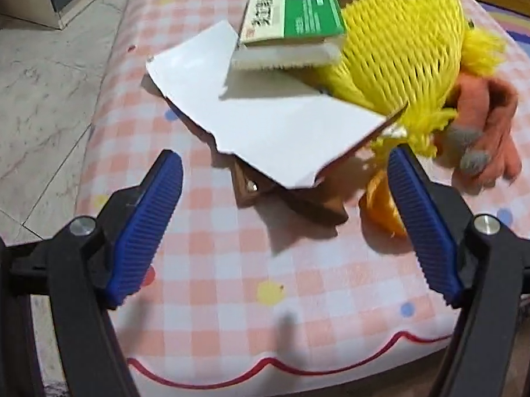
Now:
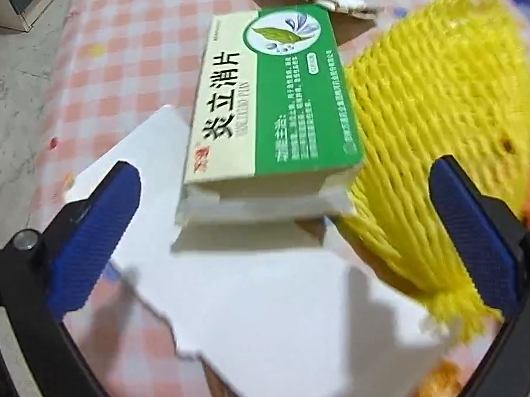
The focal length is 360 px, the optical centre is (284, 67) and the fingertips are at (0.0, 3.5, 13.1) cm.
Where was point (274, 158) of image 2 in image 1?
[295, 31]
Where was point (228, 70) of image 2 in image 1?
[266, 1]
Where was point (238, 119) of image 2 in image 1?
[273, 18]
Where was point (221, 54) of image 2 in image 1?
out of view
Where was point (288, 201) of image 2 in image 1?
[303, 49]
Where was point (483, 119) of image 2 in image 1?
[426, 29]
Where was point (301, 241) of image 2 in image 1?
[309, 92]
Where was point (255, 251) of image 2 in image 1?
[279, 97]
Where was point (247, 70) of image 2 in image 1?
[278, 2]
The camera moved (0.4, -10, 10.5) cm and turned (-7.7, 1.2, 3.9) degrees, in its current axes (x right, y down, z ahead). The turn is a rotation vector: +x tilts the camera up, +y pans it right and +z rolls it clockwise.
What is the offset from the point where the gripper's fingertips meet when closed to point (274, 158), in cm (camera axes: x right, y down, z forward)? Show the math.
In image 1: (295, 31)
Lens distortion: small
With the camera's turn undone = (295, 31) rotated by (7.7, -1.2, -3.9) degrees = (283, -19)
Disparity in y = -19 - 158 = -177 px
Pixels from centre = -19 - 67 = -86 px
Depth = (focal length * move down - pixels from centre * move ahead) / disparity = (360 * (-10) - (-86) * 10.5) / (-177) = (-3600 - (-903)) / (-177) = -2697 / (-177) = 15.2 cm
Right of the camera = (x - centre x) * depth / focal length = (274 - 284) * 15.2 / 360 = -0.4 cm
Down from the camera = (y - centre y) * depth / focal length = (158 - 67) * 15.2 / 360 = 3.8 cm
Offset = (right, down, depth) - fingertips = (-0.4, 3.8, 15.2) - (0.0, 3.5, 13.1) = (-0.4, 0.3, 2.1) cm
Between the fingers? no
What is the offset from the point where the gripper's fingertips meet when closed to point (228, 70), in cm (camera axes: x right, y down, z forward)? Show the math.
In image 1: (266, 1)
Lens distortion: small
With the camera's turn undone = (266, 1) rotated by (7.7, -1.2, -3.9) degrees = (251, -49)
Disparity in y = -49 - 70 = -119 px
Pixels from centre = -49 - 67 = -116 px
Depth = (focal length * move down - pixels from centre * move ahead) / disparity = (360 * (-10) - (-116) * 10.5) / (-119) = (-3600 - (-1218)) / (-119) = -2382 / (-119) = 20.0 cm
Right of the camera = (x - centre x) * depth / focal length = (228 - 284) * 20.0 / 360 = -3.1 cm
Down from the camera = (y - centre y) * depth / focal length = (70 - 67) * 20.0 / 360 = 0.2 cm
Offset = (right, down, depth) - fingertips = (-3.1, 0.2, 20.0) - (0.0, 3.5, 13.1) = (-3.1, -3.3, 6.9) cm
Between the fingers? no
